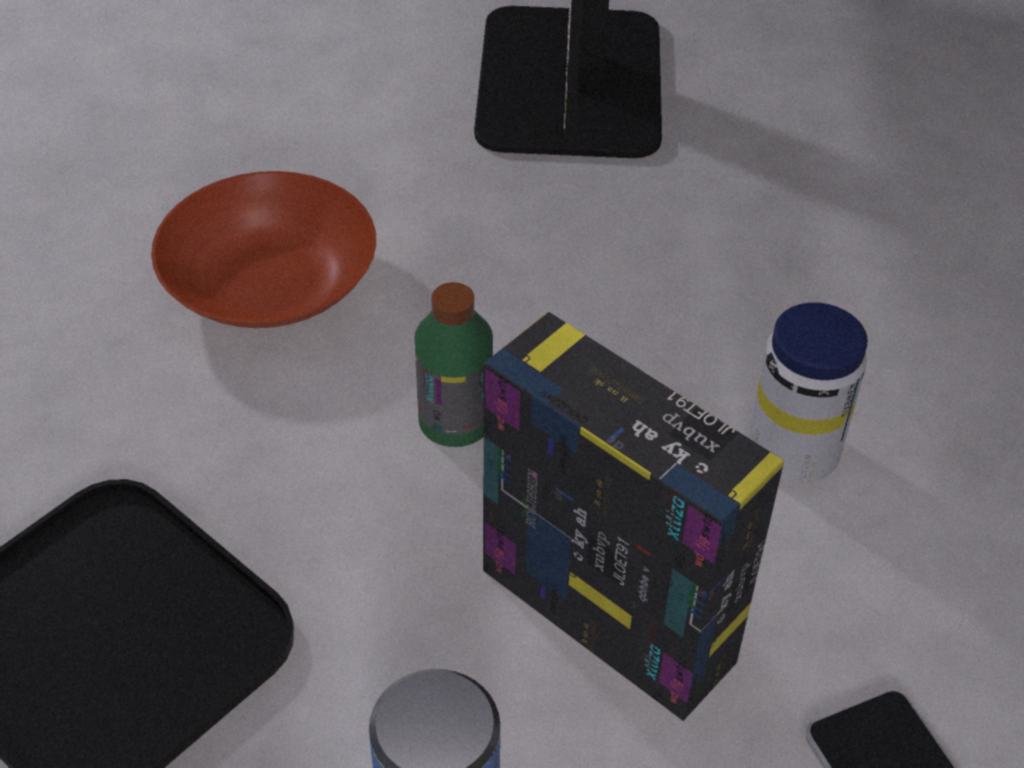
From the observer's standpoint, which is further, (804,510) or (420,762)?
(804,510)

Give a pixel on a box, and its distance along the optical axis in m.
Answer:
(622,510), 0.875 m

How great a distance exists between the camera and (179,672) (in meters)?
0.986

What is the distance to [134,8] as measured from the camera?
1494 mm

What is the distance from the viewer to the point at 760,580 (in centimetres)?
104.5

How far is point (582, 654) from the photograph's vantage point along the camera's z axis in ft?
3.290

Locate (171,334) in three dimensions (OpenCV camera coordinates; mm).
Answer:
(-270, -39, 1195)

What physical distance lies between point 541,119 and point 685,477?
61.5cm

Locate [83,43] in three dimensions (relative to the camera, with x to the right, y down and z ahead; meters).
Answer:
(-0.413, -0.328, 1.454)

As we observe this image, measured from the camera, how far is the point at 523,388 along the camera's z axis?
0.875 metres

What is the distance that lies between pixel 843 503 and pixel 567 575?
9.56 inches

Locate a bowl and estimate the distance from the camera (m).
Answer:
[264,248], 1.258 m

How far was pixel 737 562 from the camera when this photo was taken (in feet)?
2.872

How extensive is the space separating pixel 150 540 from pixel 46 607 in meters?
0.083

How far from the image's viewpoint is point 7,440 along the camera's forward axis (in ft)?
3.672

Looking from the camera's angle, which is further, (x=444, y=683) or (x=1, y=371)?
(x=1, y=371)

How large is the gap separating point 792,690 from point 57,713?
47.5 centimetres

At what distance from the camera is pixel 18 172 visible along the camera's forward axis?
4.345ft

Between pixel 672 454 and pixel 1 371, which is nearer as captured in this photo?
pixel 672 454
